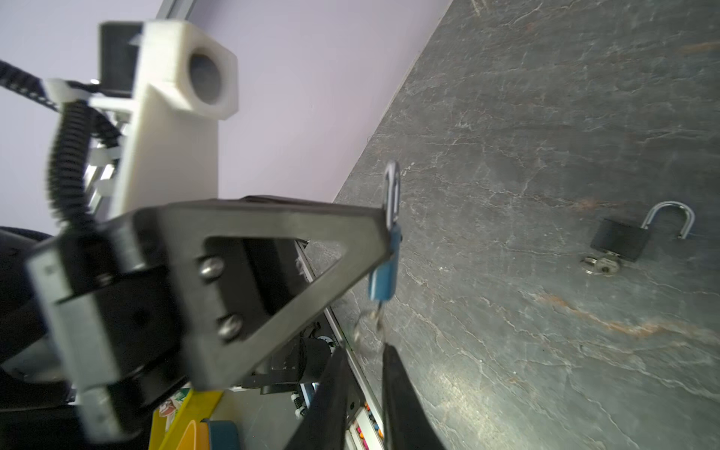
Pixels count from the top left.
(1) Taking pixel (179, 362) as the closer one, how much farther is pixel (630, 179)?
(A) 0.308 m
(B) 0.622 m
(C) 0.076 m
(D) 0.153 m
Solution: (D)
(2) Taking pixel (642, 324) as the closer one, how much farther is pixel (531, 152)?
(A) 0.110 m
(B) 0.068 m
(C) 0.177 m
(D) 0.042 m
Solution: (A)
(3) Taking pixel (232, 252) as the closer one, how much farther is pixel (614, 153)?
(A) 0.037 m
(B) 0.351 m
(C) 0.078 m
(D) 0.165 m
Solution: (D)
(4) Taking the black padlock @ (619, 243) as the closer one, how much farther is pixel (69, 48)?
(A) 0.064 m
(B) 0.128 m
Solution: (B)
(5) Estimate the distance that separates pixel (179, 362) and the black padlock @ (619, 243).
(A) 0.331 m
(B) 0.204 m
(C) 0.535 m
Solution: (A)
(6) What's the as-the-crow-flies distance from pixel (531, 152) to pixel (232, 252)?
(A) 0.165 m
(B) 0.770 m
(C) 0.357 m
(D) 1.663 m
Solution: (C)
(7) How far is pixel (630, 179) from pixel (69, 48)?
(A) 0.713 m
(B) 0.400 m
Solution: (A)
